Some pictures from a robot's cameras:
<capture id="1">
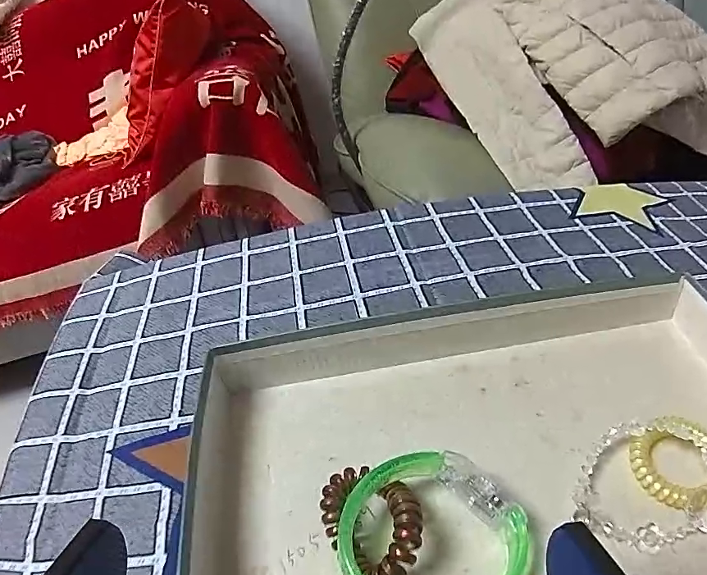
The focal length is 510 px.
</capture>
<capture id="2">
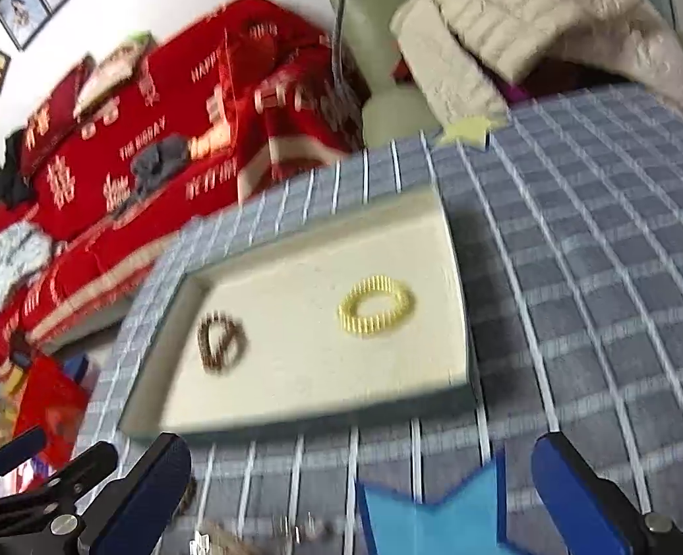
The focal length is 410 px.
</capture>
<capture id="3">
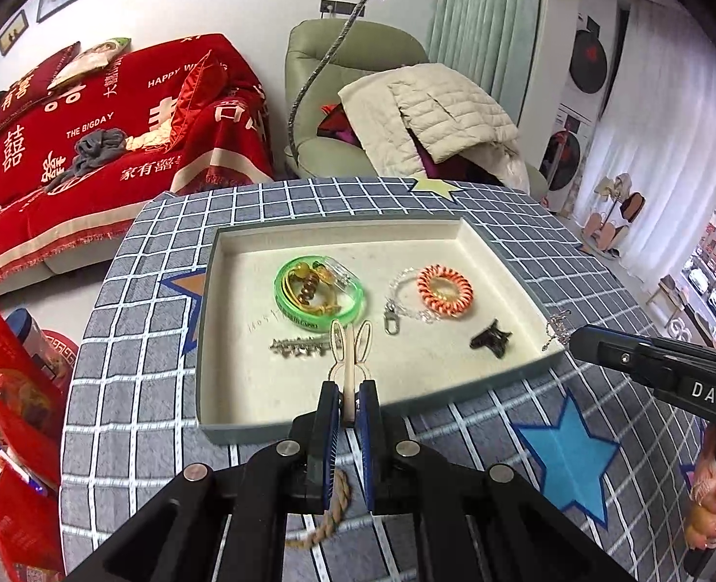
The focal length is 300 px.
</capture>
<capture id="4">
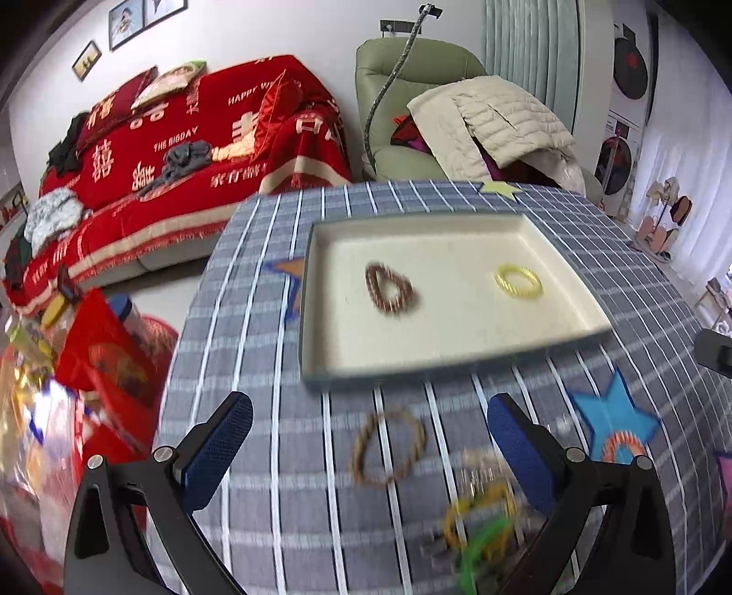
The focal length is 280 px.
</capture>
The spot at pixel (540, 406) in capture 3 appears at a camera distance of 0.207 m.
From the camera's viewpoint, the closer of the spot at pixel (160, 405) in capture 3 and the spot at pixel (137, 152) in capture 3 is the spot at pixel (160, 405) in capture 3.
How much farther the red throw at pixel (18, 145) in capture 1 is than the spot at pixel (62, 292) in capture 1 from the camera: 0.193 m.
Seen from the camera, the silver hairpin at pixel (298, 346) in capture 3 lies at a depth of 0.221 m.
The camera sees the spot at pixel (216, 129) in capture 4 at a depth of 1.107 m.
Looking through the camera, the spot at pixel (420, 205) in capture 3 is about 0.442 m away.
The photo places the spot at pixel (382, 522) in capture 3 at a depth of 0.140 m.
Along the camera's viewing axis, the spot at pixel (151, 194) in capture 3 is 0.768 m out.
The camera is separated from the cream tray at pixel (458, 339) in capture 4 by 0.235 m.
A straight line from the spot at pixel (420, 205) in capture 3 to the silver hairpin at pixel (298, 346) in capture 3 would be 0.313 m long.
